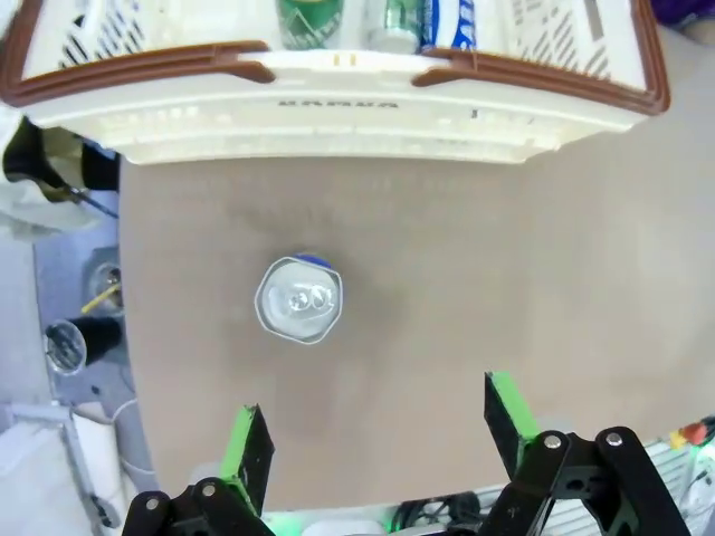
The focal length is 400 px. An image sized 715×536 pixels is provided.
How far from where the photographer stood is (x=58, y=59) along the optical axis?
164 mm

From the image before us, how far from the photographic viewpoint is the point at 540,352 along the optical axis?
40.4 centimetres

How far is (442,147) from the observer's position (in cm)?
32.5

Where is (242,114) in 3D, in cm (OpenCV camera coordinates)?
(-7.8, -11.1, 23.2)

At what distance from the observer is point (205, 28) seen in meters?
0.31

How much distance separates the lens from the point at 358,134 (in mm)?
288

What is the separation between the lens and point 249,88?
181 millimetres

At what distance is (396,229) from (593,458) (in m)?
0.30

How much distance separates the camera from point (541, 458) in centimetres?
9.0

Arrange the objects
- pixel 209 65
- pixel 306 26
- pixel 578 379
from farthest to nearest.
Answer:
1. pixel 578 379
2. pixel 306 26
3. pixel 209 65

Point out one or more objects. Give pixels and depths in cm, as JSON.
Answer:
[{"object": "blue-and-white can", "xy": [442, 24], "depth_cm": 29.7}, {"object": "basket", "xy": [334, 106], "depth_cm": 22.5}, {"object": "green can", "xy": [312, 17], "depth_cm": 24.7}]

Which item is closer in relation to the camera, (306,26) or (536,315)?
(306,26)

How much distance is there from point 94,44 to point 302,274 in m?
0.23

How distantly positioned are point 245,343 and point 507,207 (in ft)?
0.95

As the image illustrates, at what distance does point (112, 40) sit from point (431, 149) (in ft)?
0.92

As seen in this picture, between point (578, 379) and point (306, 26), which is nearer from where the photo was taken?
point (306, 26)

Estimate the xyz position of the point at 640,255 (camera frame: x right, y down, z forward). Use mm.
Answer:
(334, -42, 412)

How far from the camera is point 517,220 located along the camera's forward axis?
38.5cm
